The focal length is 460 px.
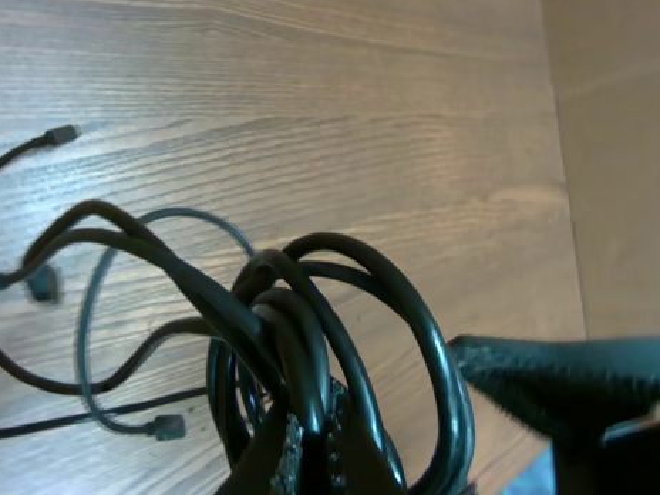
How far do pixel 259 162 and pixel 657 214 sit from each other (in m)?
0.660

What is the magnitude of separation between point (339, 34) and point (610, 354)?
469 millimetres

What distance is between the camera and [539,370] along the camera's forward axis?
153 millimetres

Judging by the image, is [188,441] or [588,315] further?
[588,315]

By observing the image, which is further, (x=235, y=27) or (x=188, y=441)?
(x=235, y=27)

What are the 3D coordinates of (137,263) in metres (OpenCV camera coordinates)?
(-0.158, 0.014, 0.375)

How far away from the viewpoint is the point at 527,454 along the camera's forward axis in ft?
2.363

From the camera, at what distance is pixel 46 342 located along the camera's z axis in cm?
33.3

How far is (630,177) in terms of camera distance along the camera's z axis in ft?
2.501

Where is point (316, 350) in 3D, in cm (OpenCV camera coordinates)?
(-0.3, 1.9, 8.6)

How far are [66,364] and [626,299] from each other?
842 mm

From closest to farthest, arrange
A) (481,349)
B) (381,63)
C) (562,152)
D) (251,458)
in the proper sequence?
1. (251,458)
2. (481,349)
3. (381,63)
4. (562,152)

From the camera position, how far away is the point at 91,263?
13.94 inches

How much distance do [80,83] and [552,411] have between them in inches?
15.06

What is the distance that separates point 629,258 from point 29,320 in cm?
85.4

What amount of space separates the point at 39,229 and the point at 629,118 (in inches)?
32.81

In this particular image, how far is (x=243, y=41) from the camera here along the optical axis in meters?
0.447

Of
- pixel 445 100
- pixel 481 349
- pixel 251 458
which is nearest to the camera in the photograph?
pixel 251 458

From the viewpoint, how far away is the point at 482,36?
70.2cm

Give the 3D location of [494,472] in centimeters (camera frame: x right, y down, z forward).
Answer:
(23.7, 32.5, 66.5)

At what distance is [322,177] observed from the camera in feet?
1.635

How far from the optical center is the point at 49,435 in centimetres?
33.0
